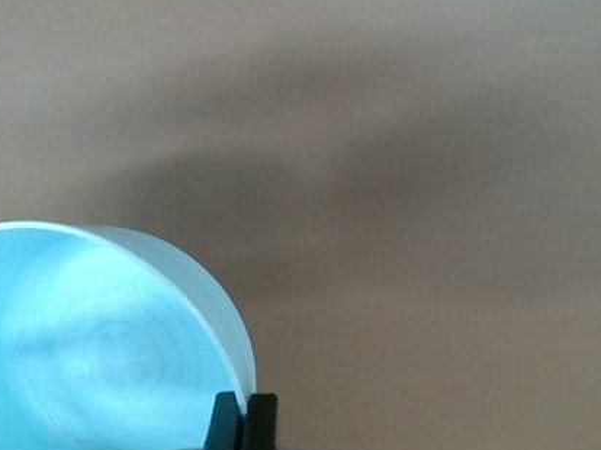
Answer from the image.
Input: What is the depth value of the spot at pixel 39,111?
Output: ~33.0 cm.
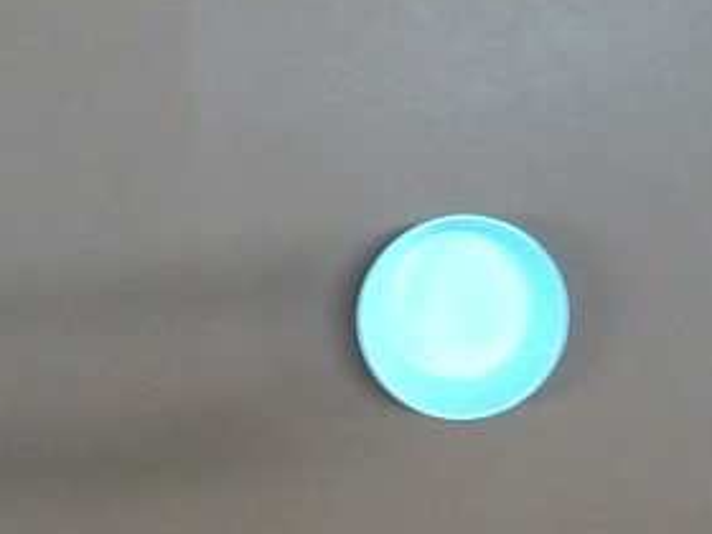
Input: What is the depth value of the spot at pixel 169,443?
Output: ~62.3 cm.
